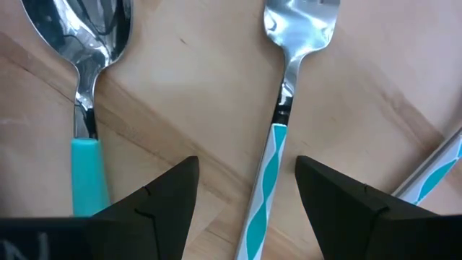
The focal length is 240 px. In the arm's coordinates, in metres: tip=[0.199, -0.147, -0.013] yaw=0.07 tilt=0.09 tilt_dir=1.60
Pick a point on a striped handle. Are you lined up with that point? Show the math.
Striped handle: pixel (278, 145)
Going straight down, the gripper lands at: (253, 169)
Offset right in the image: about 0.010 m
Offset up in the image: about 0.013 m
Image right, in the arm's axes = (cos(yaw), sin(yaw)) = (cos(0.07), sin(0.07)) = (0.998, 0.070)
Image up, in the arm's axes = (-sin(yaw), cos(yaw)) = (-0.070, 0.998)
Move = offset right * image right + offset up * image up = 0.010 * (0.998, 0.070) + 0.013 * (-0.070, 0.998) = (0.009, 0.014) m
Target = tip + move = (0.199, -0.147) + (0.009, 0.014) = (0.208, -0.133) m
Distance to move = sqrt(0.009^2 + 0.014^2) = 0.017 m
Lined up (within 0.02 m)? 0.017 < 0.02, so yes
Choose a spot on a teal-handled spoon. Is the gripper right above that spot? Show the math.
Teal-handled spoon: pixel (87, 87)
Going straight down, the gripper lands at: (253, 169)
Offset right in the image: about -0.067 m
Offset up in the image: about 0.039 m
Image right, in the arm's axes = (cos(yaw), sin(yaw)) = (cos(0.07), sin(0.07)) = (0.998, 0.070)
Image up, in the arm's axes = (-sin(yaw), cos(yaw)) = (-0.070, 0.998)
Move = offset right * image right + offset up * image up = -0.067 * (0.998, 0.070) + 0.039 * (-0.070, 0.998) = (-0.070, 0.034) m
Target = tip + move = (0.199, -0.147) + (-0.070, 0.034) = (0.129, -0.113) m
Distance to move = sqrt((-0.070)^2 + 0.034^2) = 0.078 m
Lined up (within 0.02 m)? 0.078 >= 0.02, so no
